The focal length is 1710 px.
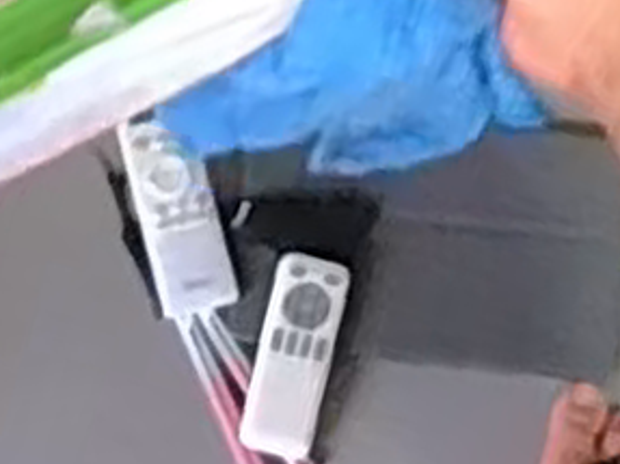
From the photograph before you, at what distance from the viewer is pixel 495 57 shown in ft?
1.558

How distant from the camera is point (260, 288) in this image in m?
1.109

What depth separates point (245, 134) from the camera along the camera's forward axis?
52.1cm

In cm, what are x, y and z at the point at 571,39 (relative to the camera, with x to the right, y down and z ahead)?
(6.6, -4.9, 44.0)

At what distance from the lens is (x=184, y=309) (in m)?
1.101

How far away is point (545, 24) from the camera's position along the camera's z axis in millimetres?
443

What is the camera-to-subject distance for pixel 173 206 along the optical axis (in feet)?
3.649

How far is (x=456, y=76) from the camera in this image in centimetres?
47.5

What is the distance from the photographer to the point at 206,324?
3.618ft

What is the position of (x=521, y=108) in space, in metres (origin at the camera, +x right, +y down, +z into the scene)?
(0.060, -0.035, 0.491)

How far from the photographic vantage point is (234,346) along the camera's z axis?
3.616 feet
